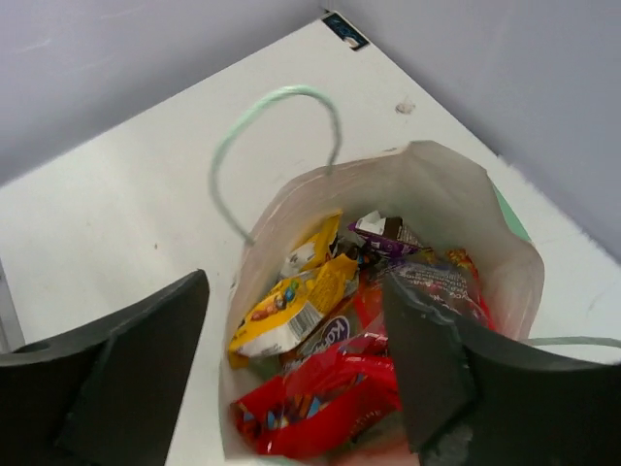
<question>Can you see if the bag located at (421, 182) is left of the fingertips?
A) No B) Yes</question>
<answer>A</answer>
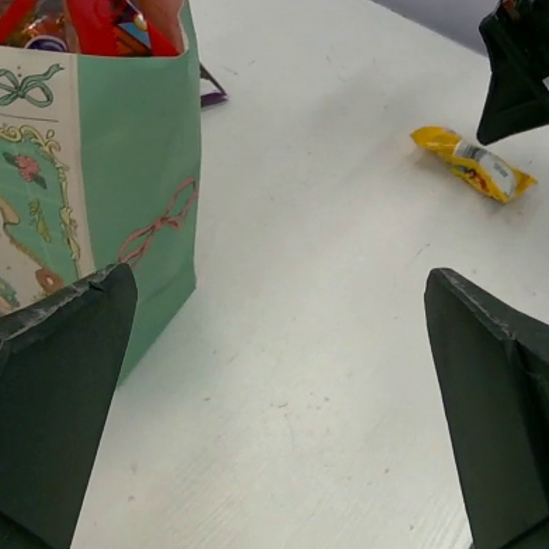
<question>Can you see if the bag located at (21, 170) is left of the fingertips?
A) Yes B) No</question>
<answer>A</answer>
